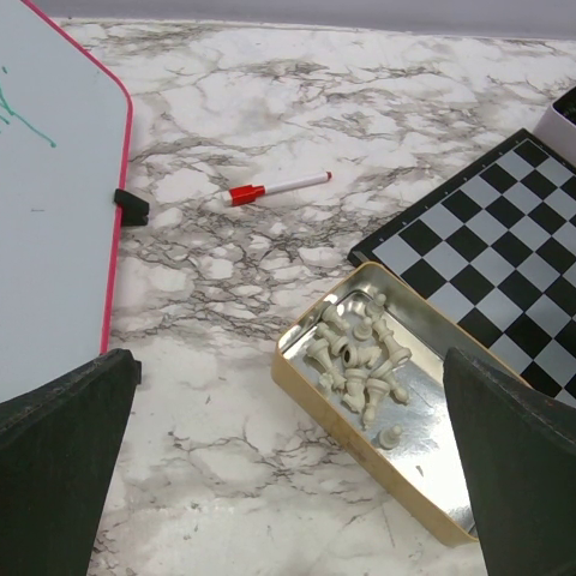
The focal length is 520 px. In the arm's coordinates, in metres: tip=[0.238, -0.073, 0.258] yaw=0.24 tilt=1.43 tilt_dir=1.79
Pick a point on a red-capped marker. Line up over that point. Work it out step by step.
Red-capped marker: pixel (243, 195)
Going straight down, the gripper lands at: (250, 511)
Error right in the picture ~ -0.023 m
Error up in the picture ~ 0.268 m
Picture right, in the arm's axes = (cos(yaw), sin(yaw)) = (cos(0.24), sin(0.24)) = (0.971, 0.238)
Picture up, in the arm's axes = (-sin(yaw), cos(yaw)) = (-0.238, 0.971)
Move = error right * picture right + error up * picture up = -0.023 * (0.971, 0.238) + 0.268 * (-0.238, 0.971) = (-0.086, 0.255) m
New position = tip + move = (0.238, -0.073) + (-0.086, 0.255) = (0.152, 0.182) m
Length of the move = sqrt((-0.086)**2 + 0.255**2) = 0.269 m
Lined up before the move (within 0.02 m)? 0.269 >= 0.02, so no
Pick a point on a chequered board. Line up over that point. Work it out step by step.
Chequered board: pixel (519, 249)
Going straight down, the gripper lands at: (250, 511)
Error right in the picture ~ 0.238 m
Error up in the picture ~ 0.230 m
Picture right, in the arm's axes = (cos(yaw), sin(yaw)) = (cos(0.24), sin(0.24)) = (0.971, 0.238)
Picture up, in the arm's axes = (-sin(yaw), cos(yaw)) = (-0.238, 0.971)
Move = error right * picture right + error up * picture up = 0.238 * (0.971, 0.238) + 0.230 * (-0.238, 0.971) = (0.176, 0.280) m
New position = tip + move = (0.238, -0.073) + (0.176, 0.280) = (0.414, 0.207) m
Length of the move = sqrt(0.176**2 + 0.280**2) = 0.331 m
Lined up before the move (within 0.02 m)? 0.331 >= 0.02, so no
